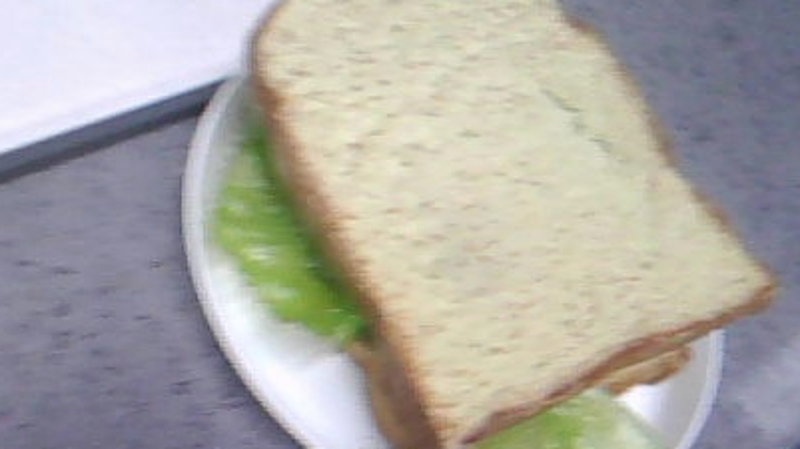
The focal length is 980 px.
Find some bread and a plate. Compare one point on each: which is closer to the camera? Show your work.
Bread: pixel (473, 156), depth ≈ 27.2 cm
Plate: pixel (310, 386), depth ≈ 29.9 cm
Comparison: 27.2 < 29.9
Closer to the camera: bread
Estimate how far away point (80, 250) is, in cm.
29.6
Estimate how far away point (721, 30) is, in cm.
42.2
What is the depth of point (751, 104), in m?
0.411
